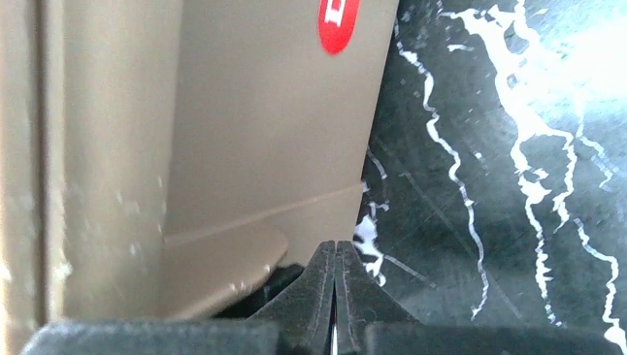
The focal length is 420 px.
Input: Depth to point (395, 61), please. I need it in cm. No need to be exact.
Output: 21 centimeters or so.
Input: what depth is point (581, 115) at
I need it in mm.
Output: About 165 millimeters.
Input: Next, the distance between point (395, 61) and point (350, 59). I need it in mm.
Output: Around 37 millimeters, point to point.
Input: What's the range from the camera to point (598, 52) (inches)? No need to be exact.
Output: That's 6 inches.
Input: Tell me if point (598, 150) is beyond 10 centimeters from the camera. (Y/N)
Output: Y.
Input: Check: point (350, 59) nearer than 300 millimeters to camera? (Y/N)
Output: Y.
